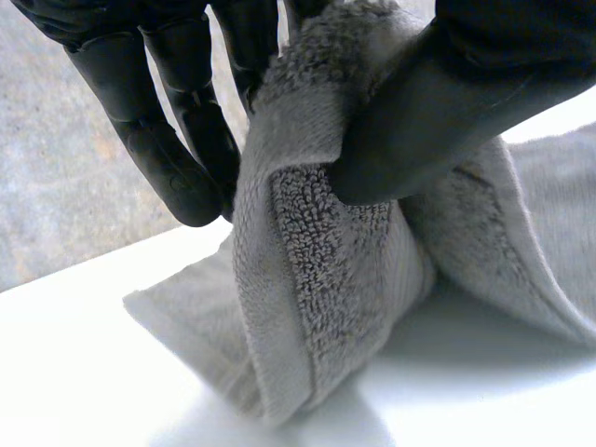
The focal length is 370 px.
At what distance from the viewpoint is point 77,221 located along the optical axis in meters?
0.54

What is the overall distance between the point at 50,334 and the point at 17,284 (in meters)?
0.24

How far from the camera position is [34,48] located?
1.551ft

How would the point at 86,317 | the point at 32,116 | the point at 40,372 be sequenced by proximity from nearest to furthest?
the point at 40,372, the point at 86,317, the point at 32,116

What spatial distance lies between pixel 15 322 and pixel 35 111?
10.99 inches

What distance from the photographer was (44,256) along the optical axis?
532mm

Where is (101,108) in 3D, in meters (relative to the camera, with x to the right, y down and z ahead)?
(-0.280, -0.168, 0.516)

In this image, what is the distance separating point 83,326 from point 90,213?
24.5 cm

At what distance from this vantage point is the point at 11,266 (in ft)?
1.70

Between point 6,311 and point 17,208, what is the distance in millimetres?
148

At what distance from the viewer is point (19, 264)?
0.52m

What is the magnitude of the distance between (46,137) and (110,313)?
29.9 cm

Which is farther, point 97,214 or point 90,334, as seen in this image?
point 97,214

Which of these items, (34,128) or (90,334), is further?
(34,128)

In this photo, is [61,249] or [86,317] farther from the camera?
[61,249]

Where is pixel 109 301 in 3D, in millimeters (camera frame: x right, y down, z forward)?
(-203, 80, 389)

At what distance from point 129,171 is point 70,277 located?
0.17 m

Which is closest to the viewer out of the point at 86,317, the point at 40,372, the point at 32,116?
the point at 40,372

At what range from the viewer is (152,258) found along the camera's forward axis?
484 mm

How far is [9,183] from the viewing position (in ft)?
1.63

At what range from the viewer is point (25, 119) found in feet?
1.59

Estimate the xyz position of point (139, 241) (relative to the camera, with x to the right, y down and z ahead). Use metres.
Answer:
(-0.250, 0.024, 0.571)

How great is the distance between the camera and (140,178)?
0.55 m
